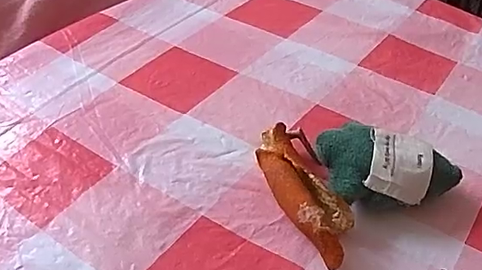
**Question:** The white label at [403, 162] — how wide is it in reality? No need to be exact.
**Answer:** 1in.

